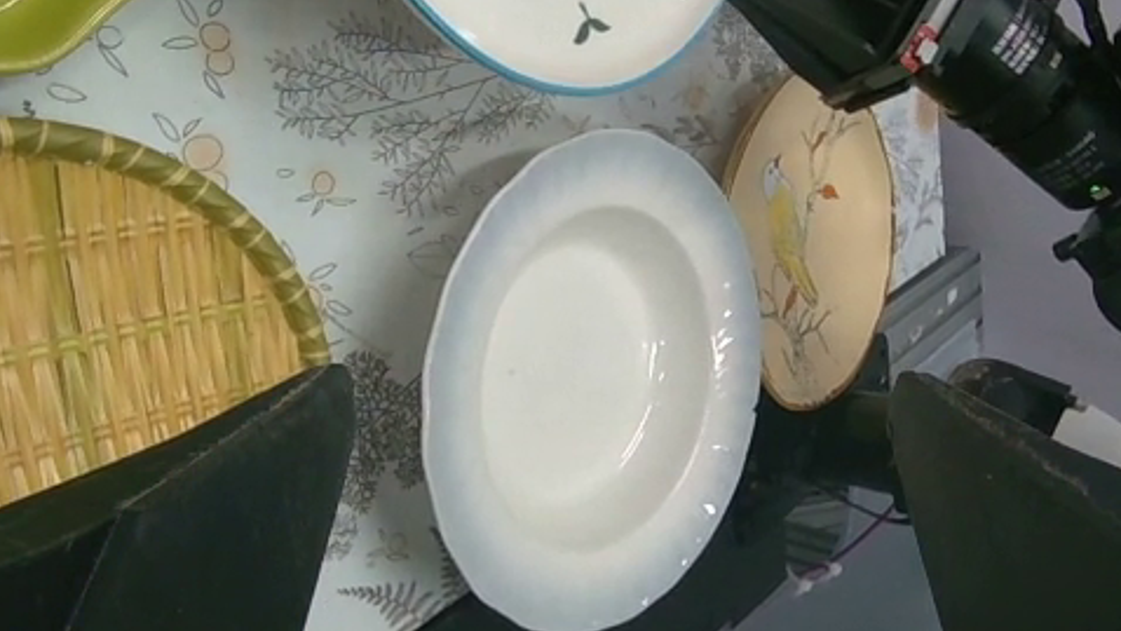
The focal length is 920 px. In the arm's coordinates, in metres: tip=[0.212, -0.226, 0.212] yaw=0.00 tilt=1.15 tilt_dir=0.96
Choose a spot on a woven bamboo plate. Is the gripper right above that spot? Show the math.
Woven bamboo plate: at (97, 303)
Going straight down, the gripper lands at: (126, 326)
Gap right in the image ~ -0.008 m
Gap up in the image ~ 0.007 m
Image right, in the arm's axes = (cos(yaw), sin(yaw)) = (cos(0.00), sin(0.00)) = (1.000, 0.000)
Image up, in the arm's axes = (-sin(yaw), cos(yaw)) = (0.000, 1.000)
Move = gap right * image right + gap up * image up = -0.008 * (1.000, 0.000) + 0.007 * (0.000, 1.000) = (-0.008, 0.007) m
Target = tip + move = (0.212, -0.226) + (-0.008, 0.007) = (0.204, -0.219) m
Length of the move = sqrt((-0.008)**2 + 0.007**2) = 0.011 m
Lined up (within 0.02 m)? 0.011 < 0.02, so yes
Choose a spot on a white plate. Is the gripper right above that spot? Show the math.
White plate: at (592, 364)
Going straight down, the gripper lands at: (126, 326)
Gap right in the image ~ 0.200 m
Gap up in the image ~ -0.030 m
Image right, in the arm's axes = (cos(yaw), sin(yaw)) = (cos(0.00), sin(0.00)) = (1.000, 0.000)
Image up, in the arm's axes = (-sin(yaw), cos(yaw)) = (0.000, 1.000)
Move = gap right * image right + gap up * image up = 0.200 * (1.000, 0.000) + (-0.030) * (0.000, 1.000) = (0.200, -0.030) m
Target = tip + move = (0.212, -0.226) + (0.200, -0.030) = (0.412, -0.256) m
Length of the move = sqrt(0.200**2 + (-0.030)**2) = 0.202 m
Lined up (within 0.02 m)? 0.202 >= 0.02, so no
